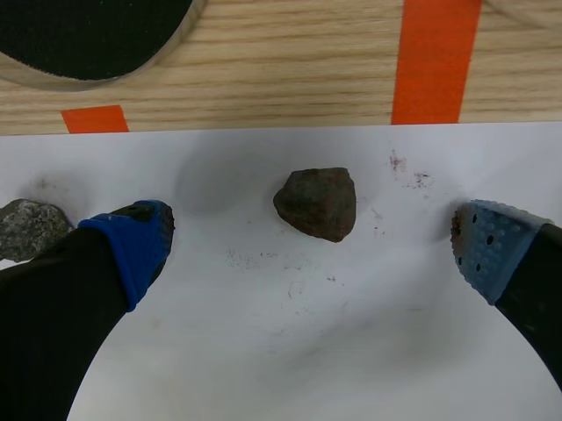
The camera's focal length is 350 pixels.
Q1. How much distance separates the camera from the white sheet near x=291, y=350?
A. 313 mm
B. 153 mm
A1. B.

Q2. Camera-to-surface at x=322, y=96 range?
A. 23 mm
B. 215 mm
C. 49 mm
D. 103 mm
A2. D.

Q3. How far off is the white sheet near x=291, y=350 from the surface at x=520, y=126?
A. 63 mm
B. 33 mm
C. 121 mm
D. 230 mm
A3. C.

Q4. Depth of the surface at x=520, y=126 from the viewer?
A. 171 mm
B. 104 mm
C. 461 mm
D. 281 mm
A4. B.

